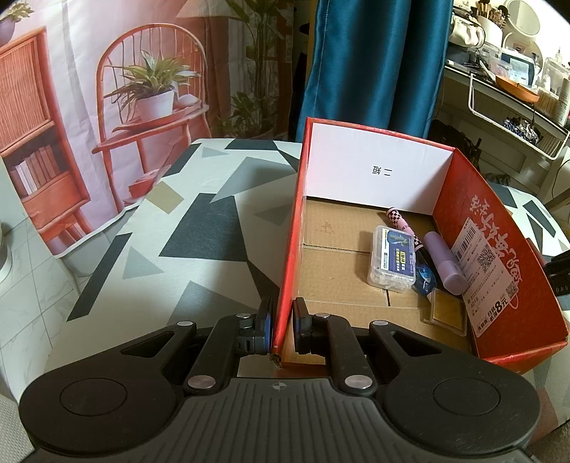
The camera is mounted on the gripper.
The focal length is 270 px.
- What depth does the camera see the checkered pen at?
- about 324 millimeters
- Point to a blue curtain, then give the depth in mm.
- (374, 64), 536 millimeters
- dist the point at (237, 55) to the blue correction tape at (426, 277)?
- about 958 millimeters
